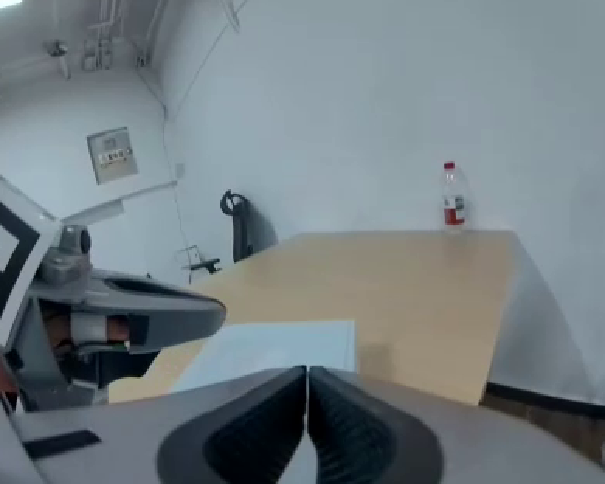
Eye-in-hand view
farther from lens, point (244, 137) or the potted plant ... Not in view.
farther from viewpoint point (216, 323) vs the bottle ... The bottle.
camera-to-point (179, 352) distance ... 18.0 inches.
